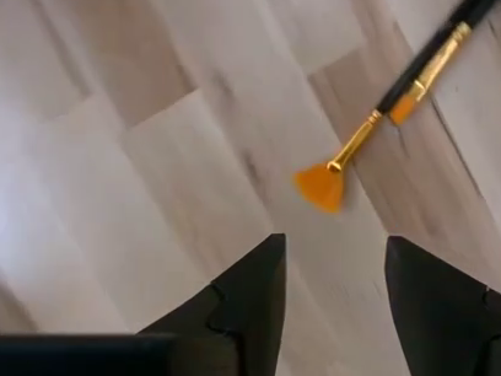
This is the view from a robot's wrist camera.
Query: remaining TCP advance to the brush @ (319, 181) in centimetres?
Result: 7.3 centimetres or so.
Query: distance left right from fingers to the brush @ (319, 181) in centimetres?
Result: Estimate: 0.4 centimetres left.
